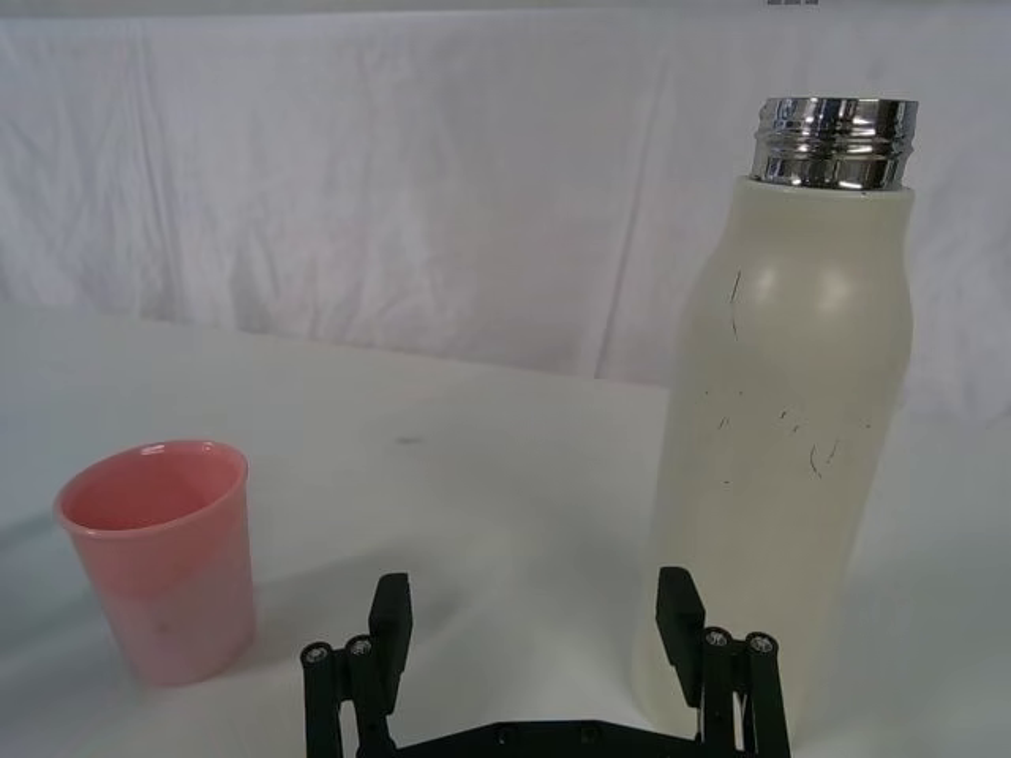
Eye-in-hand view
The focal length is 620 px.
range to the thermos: 17 centimeters
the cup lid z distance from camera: 22 centimeters
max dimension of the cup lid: 10 centimeters
